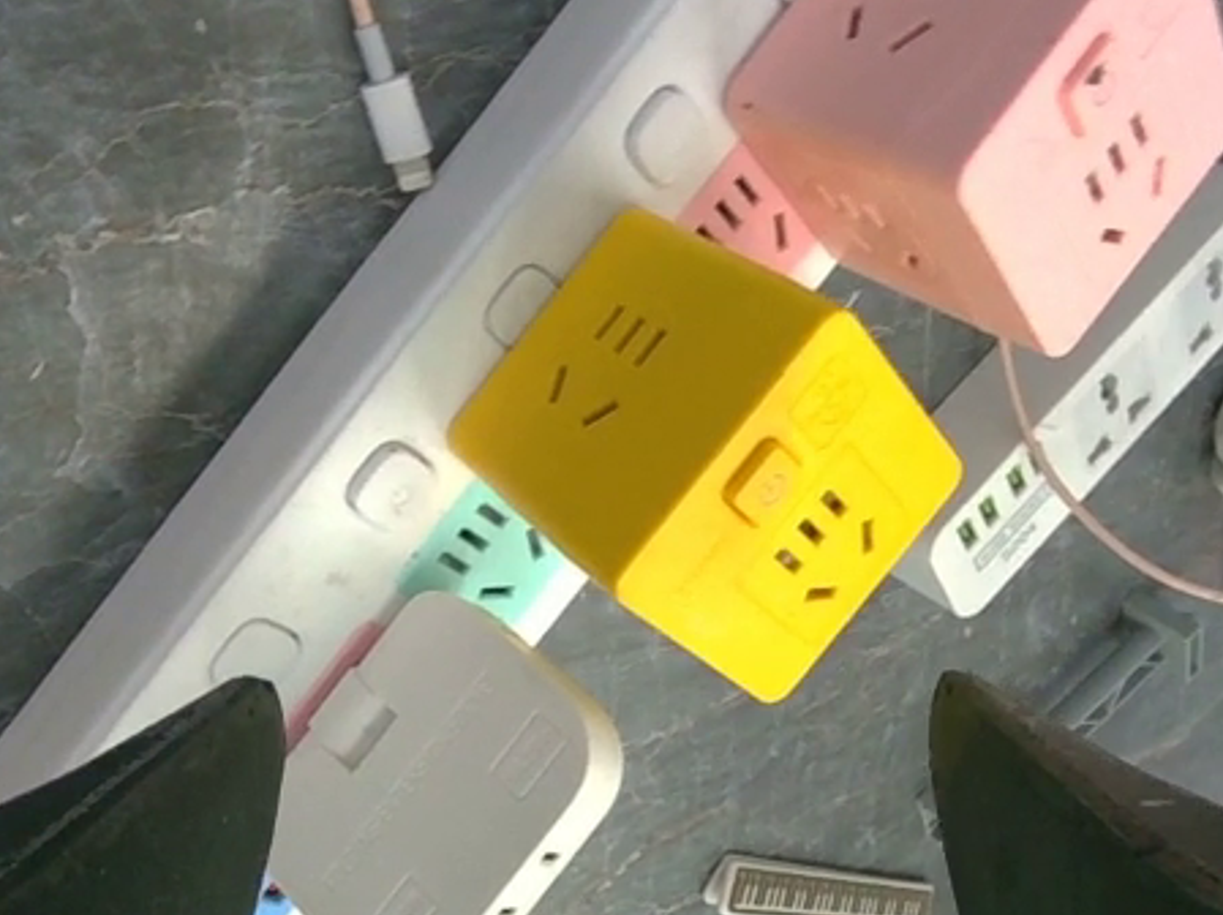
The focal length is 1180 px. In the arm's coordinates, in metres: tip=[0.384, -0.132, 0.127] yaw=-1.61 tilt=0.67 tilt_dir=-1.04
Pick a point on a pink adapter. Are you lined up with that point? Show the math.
Pink adapter: at (984, 85)
Going straight down, the gripper lands at: (324, 440)
Offset right in the image: about 0.095 m
Offset up in the image: about 0.060 m
Image right, in the arm's axes = (cos(yaw), sin(yaw)) = (cos(-1.61), sin(-1.61)) = (-0.039, -0.999)
Image up, in the arm's axes = (-sin(yaw), cos(yaw)) = (0.999, -0.039)
Move = offset right * image right + offset up * image up = 0.095 * (-0.039, -0.999) + 0.060 * (0.999, -0.039) = (0.056, -0.097) m
Target = tip + move = (0.384, -0.132) + (0.056, -0.097) = (0.440, -0.229) m
Distance to move = sqrt(0.056^2 + (-0.097)^2) = 0.112 m
Lined up (within 0.02 m)? 0.112 >= 0.02, so no
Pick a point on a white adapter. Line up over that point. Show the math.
White adapter: at (456, 758)
Going straight down, the gripper lands at: (324, 440)
Offset right in the image: about 0.004 m
Offset up in the image: about -0.053 m
Image right, in the arm's axes = (cos(yaw), sin(yaw)) = (cos(-1.61), sin(-1.61)) = (-0.039, -0.999)
Image up, in the arm's axes = (-sin(yaw), cos(yaw)) = (0.999, -0.039)
Move = offset right * image right + offset up * image up = 0.004 * (-0.039, -0.999) + (-0.053) * (0.999, -0.039) = (-0.053, -0.002) m
Target = tip + move = (0.384, -0.132) + (-0.053, -0.002) = (0.331, -0.134) m
Distance to move = sqrt((-0.053)^2 + (-0.002)^2) = 0.053 m
Lined up to begin with (within 0.02 m)? 0.053 >= 0.02, so no
